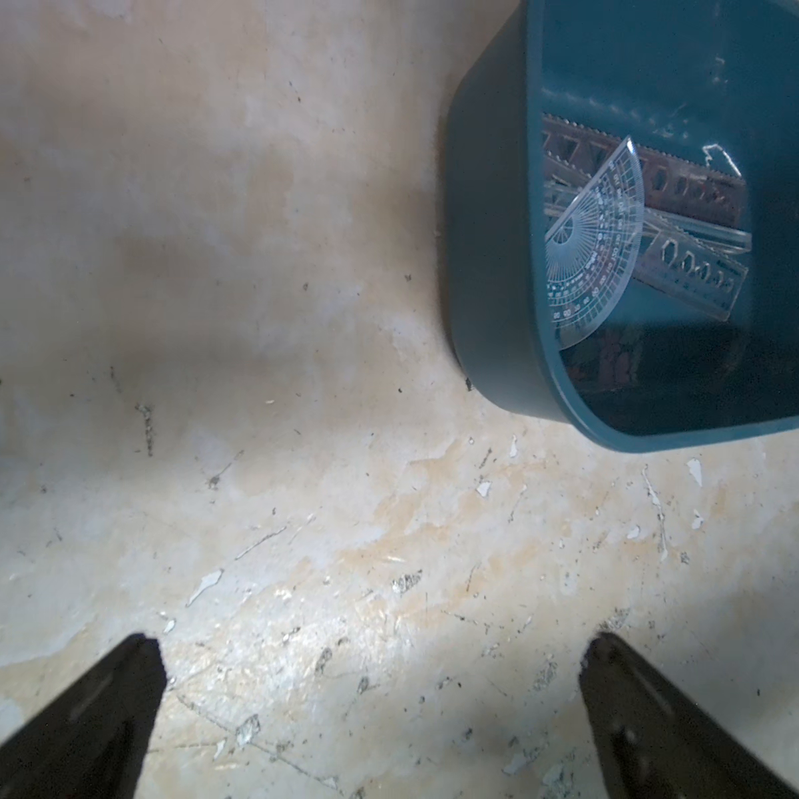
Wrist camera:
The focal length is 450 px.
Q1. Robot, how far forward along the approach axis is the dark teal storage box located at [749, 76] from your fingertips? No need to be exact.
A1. 20 centimeters.

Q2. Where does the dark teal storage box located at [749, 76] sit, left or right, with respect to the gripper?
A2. Right.

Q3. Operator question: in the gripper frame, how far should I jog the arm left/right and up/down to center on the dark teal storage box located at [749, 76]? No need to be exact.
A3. Right by 18 centimeters and up by 12 centimeters.

